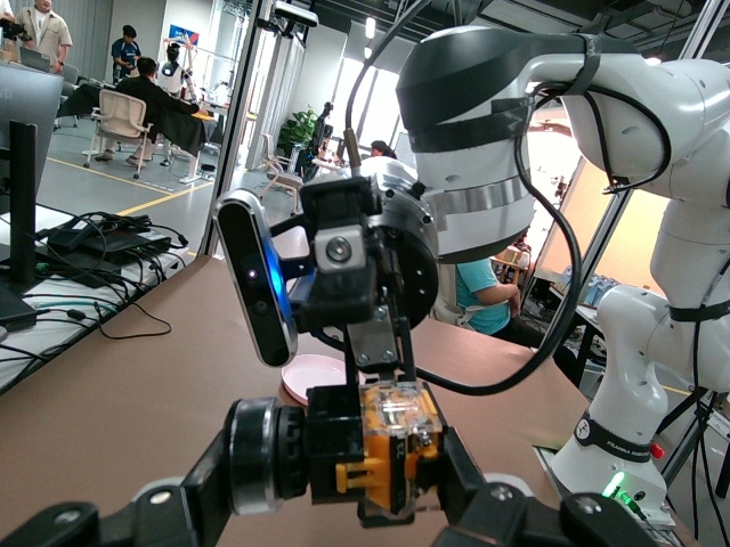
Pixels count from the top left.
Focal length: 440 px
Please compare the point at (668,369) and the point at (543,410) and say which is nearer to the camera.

the point at (668,369)

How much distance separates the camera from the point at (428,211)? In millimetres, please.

335 millimetres

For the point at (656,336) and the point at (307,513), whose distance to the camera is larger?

the point at (656,336)

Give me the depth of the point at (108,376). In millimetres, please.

757 millimetres

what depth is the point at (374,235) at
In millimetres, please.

239 millimetres

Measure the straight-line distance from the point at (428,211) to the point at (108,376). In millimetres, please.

686 millimetres

